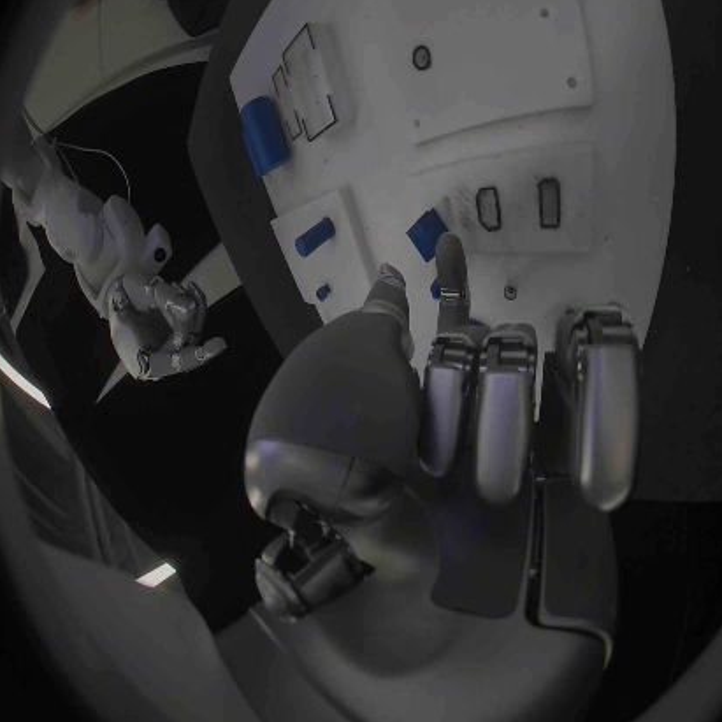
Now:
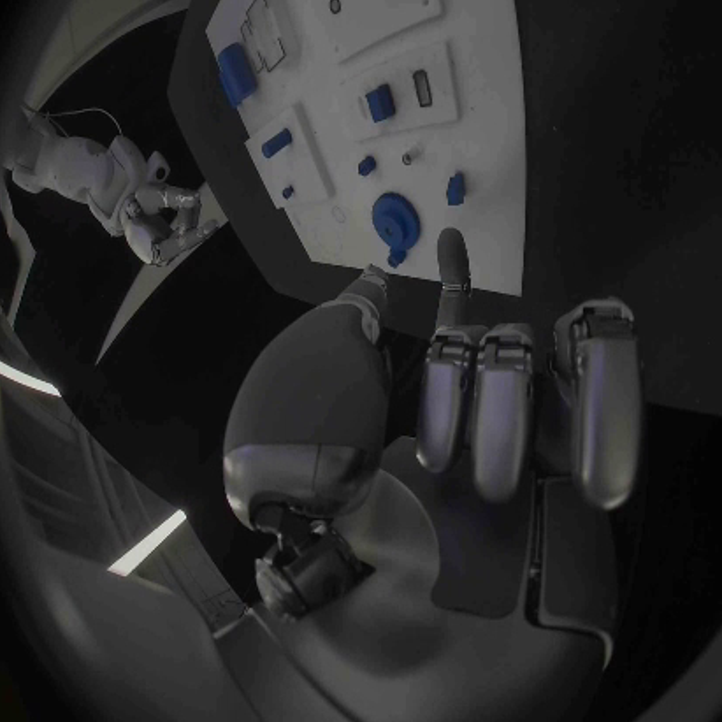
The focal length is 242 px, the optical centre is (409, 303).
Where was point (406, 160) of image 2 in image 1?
[509, 293]
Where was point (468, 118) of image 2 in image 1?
[598, 250]
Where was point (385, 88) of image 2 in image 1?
[491, 193]
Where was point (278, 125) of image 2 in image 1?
[317, 212]
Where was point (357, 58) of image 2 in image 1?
[446, 141]
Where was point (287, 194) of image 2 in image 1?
[321, 294]
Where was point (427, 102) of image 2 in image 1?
[553, 223]
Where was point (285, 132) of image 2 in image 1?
[326, 223]
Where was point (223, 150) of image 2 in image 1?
[245, 221]
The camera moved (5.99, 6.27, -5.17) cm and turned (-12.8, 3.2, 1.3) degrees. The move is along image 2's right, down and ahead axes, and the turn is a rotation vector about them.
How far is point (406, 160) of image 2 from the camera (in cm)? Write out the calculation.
Match in image 1: (509, 293)
Lens distortion: too large to triangulate
Depth: about 20.2 cm
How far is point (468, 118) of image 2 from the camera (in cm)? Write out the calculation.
Match in image 1: (598, 250)
Lens distortion: too large to triangulate
Depth: about 16.7 cm
